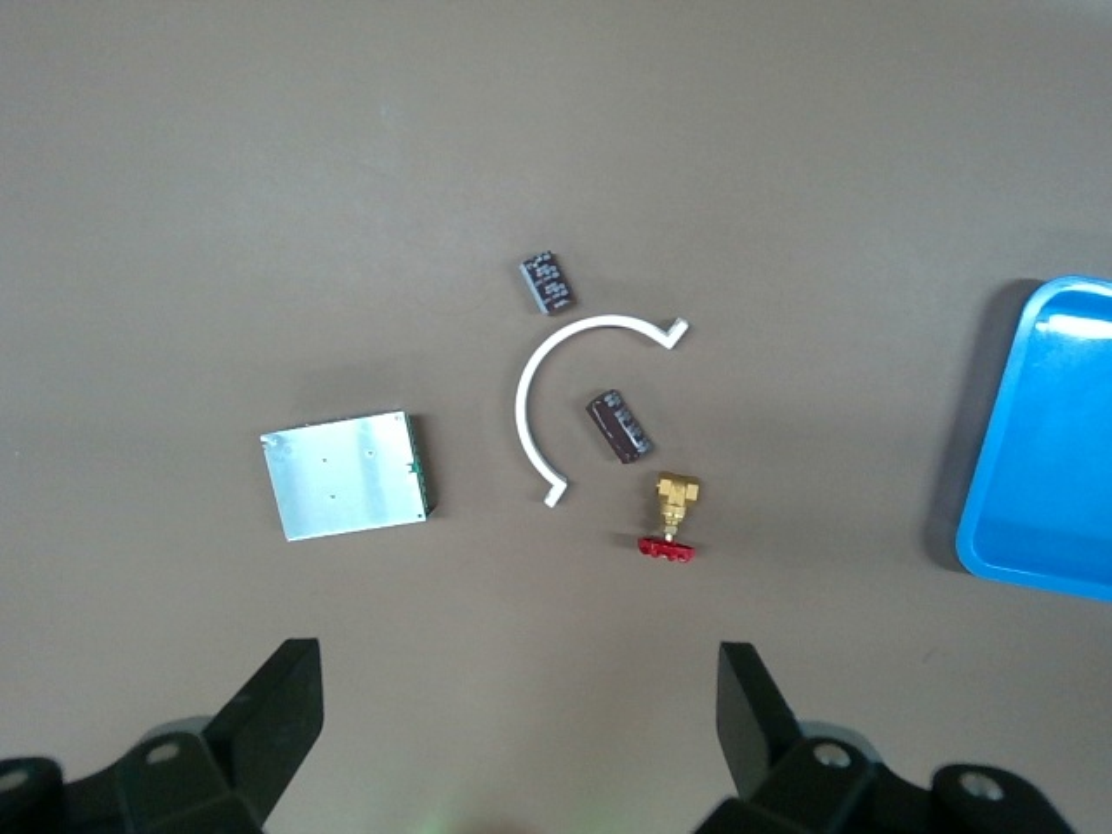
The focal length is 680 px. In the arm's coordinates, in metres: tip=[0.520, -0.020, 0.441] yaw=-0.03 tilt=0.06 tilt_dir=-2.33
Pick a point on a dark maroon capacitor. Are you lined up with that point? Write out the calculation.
Dark maroon capacitor: pixel (608, 409)
Spot straight below the gripper: (568, 429)
Gap right in the image ≈ 0.035 m
Gap up in the image ≈ 0.020 m
Image right, in the arm's axes = (cos(yaw), sin(yaw)) = (cos(-0.03), sin(-0.03)) = (1.000, -0.030)
Image up, in the arm's axes = (-sin(yaw), cos(yaw)) = (0.030, 1.000)
Move = gap right * image right + gap up * image up = 0.035 * (1.000, -0.030) + 0.020 * (0.030, 1.000) = (0.036, 0.019) m
Target = tip + move = (0.520, -0.020) + (0.036, 0.019) = (0.556, -0.001) m
Length of the move = sqrt(0.036^2 + 0.019^2) = 0.041 m
Lined up (within 0.02 m)? 0.041 >= 0.02, so no
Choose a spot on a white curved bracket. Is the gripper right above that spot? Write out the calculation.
White curved bracket: pixel (666, 337)
Spot straight below the gripper: (568, 429)
Gap right in the image ≈ 0.085 m
Gap up in the image ≈ 0.080 m
Image right, in the arm's axes = (cos(yaw), sin(yaw)) = (cos(-0.03), sin(-0.03)) = (1.000, -0.030)
Image up, in the arm's axes = (-sin(yaw), cos(yaw)) = (0.030, 1.000)
Move = gap right * image right + gap up * image up = 0.085 * (1.000, -0.030) + 0.080 * (0.030, 1.000) = (0.087, 0.077) m
Target = tip + move = (0.520, -0.020) + (0.087, 0.077) = (0.607, 0.057) m
Length of the move = sqrt(0.087^2 + 0.077^2) = 0.116 m
Lined up (within 0.02 m)? 0.116 >= 0.02, so no
